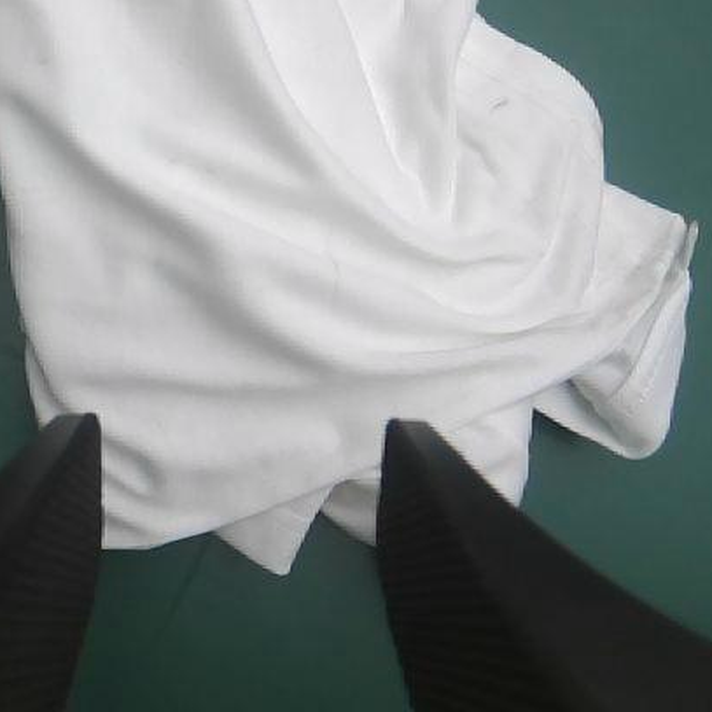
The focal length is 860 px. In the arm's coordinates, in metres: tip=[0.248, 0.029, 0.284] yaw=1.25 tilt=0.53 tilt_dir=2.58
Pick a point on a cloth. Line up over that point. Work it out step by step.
Cloth: pixel (314, 212)
Where the gripper would land: (160, 421)
Offset right in the picture ≈ 0.051 m
Offset up in the picture ≈ 0.075 m
Picture right, in the arm's axes = (cos(yaw), sin(yaw)) = (cos(1.25), sin(1.25)) = (0.315, 0.949)
Picture up, in the arm's axes = (-sin(yaw), cos(yaw)) = (-0.949, 0.315)
Move = offset right × picture right + offset up × picture up = 0.051 × (0.315, 0.949) + 0.075 × (-0.949, 0.315) = (-0.055, 0.072) m
Goal = tip + move = (0.248, 0.029) + (-0.055, 0.072) = (0.193, 0.101) m
Distance to move = √((-0.055)² + 0.072²) = 0.091 m
Already lined up (within 0.02 m)? 0.091 ≥ 0.02, so no
